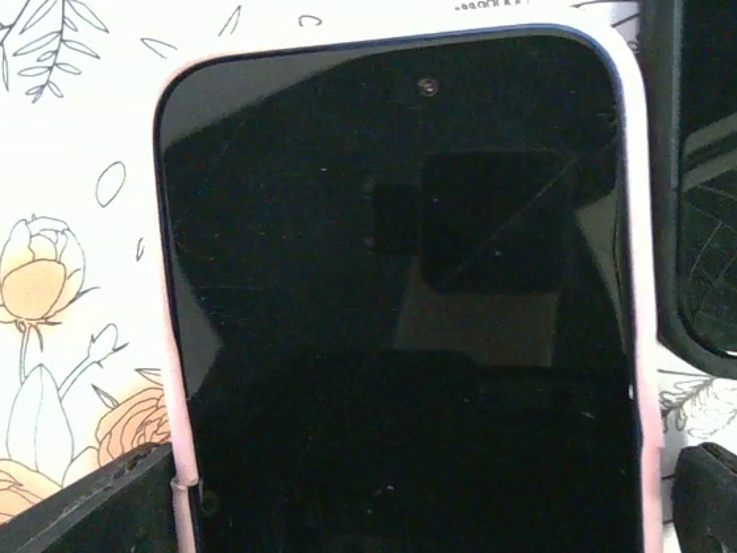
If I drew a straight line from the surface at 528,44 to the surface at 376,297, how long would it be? 4 cm.
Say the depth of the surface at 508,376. 9 cm.
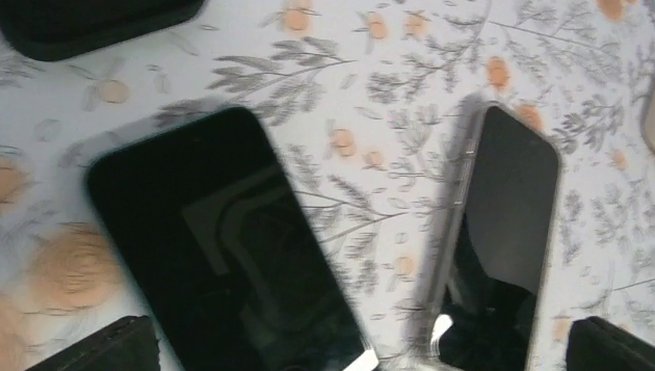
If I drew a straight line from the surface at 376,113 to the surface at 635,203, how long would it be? 24 cm.
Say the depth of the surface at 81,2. 17 cm.
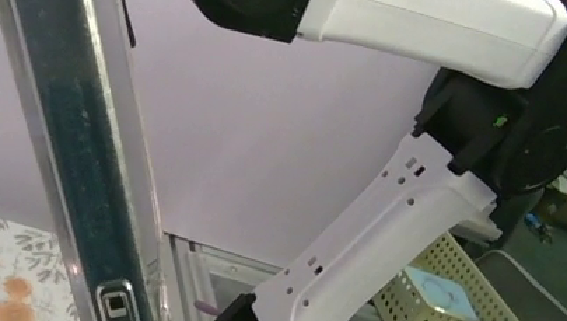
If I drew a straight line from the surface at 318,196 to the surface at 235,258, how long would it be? 14 cm.
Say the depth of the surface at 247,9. 27 cm.
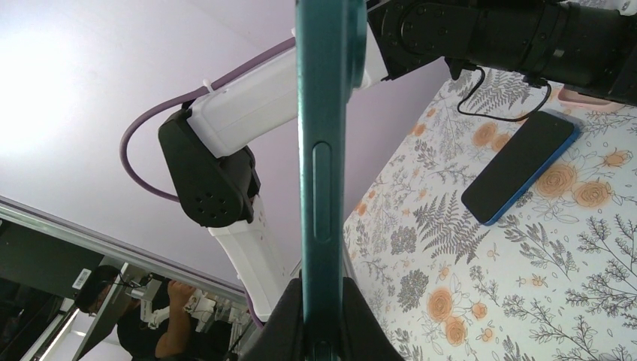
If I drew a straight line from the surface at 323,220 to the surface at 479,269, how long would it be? 38 cm.
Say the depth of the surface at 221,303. 138 cm.
